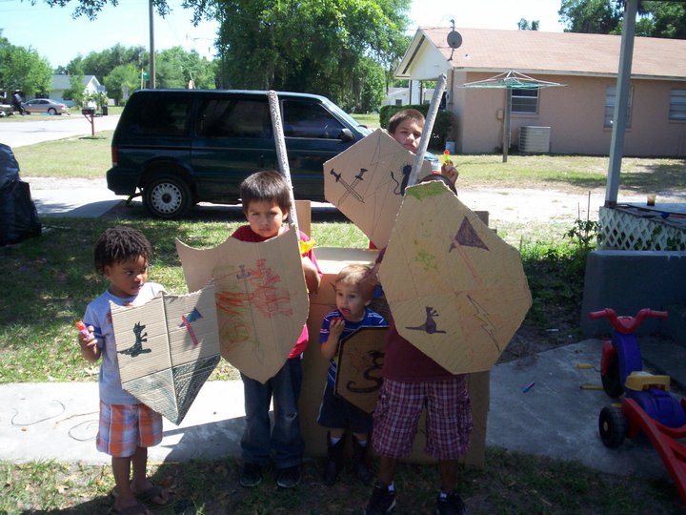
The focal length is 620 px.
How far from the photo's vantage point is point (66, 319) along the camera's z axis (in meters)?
4.88

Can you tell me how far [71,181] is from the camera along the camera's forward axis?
12.7 metres

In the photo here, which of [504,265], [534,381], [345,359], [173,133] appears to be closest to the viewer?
[504,265]

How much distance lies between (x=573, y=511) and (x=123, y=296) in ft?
7.19

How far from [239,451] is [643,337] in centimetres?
318

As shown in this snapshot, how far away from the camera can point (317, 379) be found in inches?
121

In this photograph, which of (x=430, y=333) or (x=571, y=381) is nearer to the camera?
(x=430, y=333)

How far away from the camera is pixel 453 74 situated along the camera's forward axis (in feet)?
72.1

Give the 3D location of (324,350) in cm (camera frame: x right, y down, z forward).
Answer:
(-8, 41, 274)

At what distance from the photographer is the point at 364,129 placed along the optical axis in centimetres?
951

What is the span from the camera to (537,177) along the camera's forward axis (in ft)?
47.7

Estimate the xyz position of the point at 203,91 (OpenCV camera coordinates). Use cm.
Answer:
(-203, -242, 898)

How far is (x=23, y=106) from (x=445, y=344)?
62.8 meters

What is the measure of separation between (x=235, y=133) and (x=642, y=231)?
5.67m

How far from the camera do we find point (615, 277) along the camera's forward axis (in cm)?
456

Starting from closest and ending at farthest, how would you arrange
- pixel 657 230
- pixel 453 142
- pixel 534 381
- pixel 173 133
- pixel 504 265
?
1. pixel 504 265
2. pixel 534 381
3. pixel 657 230
4. pixel 173 133
5. pixel 453 142

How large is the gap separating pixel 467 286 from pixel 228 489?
60.3 inches

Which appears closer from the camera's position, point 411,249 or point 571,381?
point 411,249

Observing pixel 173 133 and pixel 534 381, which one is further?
pixel 173 133

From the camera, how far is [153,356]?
2.37m

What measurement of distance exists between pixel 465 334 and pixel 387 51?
37.3 metres

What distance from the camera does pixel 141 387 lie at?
92.6 inches

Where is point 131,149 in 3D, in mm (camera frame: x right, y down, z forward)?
(-3080, -1571, 8953)
